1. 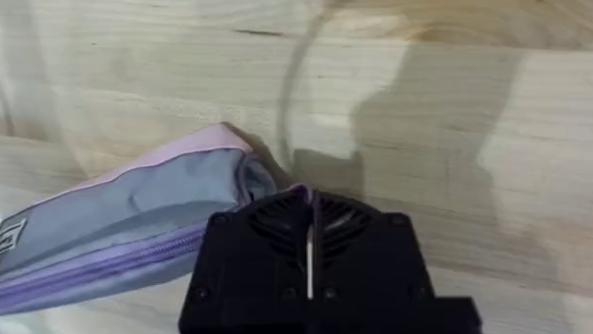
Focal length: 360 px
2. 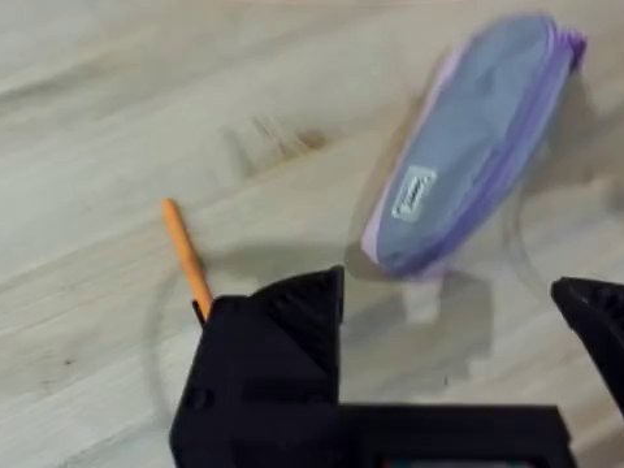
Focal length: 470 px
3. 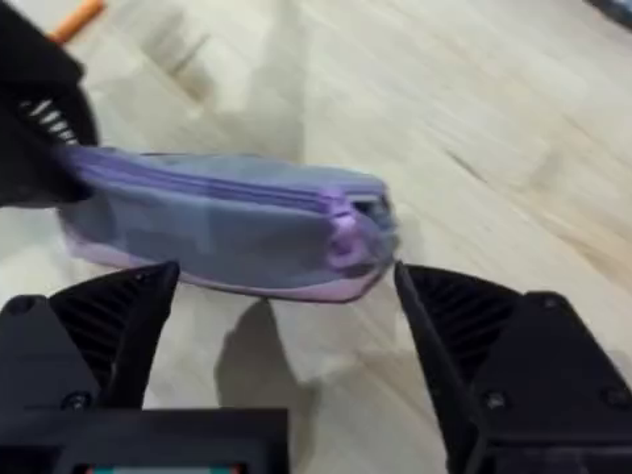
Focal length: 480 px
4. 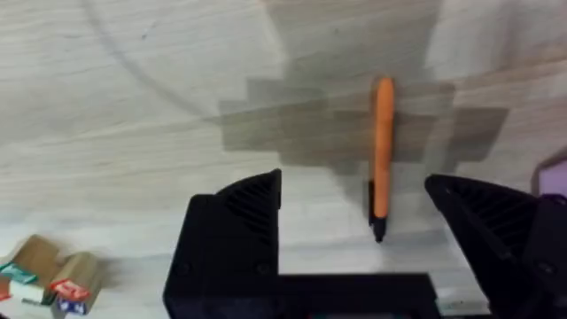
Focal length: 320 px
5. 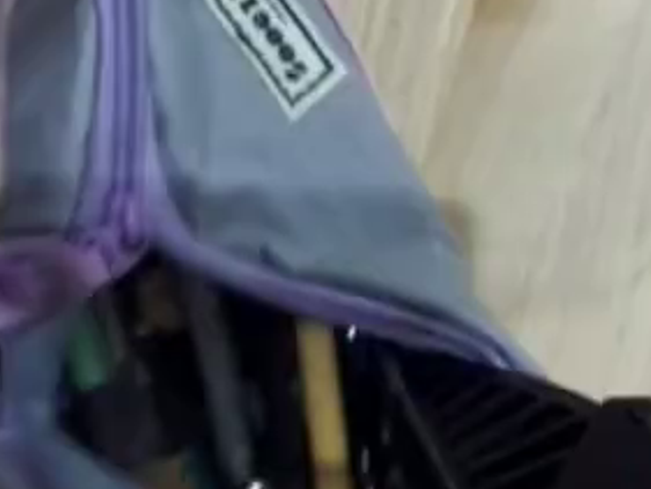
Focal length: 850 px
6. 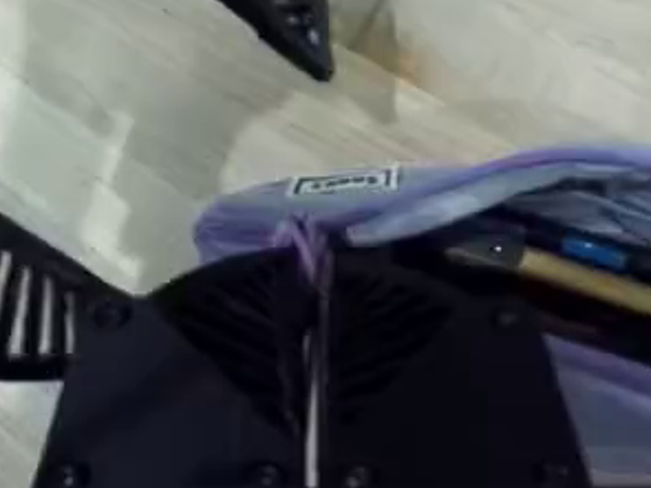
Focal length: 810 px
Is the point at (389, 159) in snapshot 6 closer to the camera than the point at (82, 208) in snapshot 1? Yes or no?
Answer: no
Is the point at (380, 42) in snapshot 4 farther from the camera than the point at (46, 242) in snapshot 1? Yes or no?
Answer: no
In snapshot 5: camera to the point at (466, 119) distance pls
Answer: approximately 0.266m
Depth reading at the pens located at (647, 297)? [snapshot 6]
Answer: approximately 0.279m
